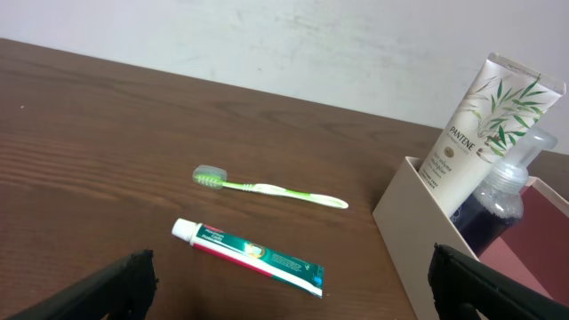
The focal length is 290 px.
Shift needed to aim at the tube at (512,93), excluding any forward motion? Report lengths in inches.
Right by 6.8 in, up by 0.9 in.
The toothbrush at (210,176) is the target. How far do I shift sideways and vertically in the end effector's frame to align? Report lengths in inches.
Left by 3.5 in, down by 3.6 in.
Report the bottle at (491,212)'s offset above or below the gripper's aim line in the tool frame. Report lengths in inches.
Down by 3.2 in.
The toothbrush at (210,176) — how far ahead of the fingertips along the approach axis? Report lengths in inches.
Approx. 8.7 in.
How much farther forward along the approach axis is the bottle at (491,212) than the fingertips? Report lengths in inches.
Approx. 5.5 in.
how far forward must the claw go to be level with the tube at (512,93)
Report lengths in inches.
Approx. 5.9 in.
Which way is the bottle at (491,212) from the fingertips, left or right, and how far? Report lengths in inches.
Right by 7.2 in.
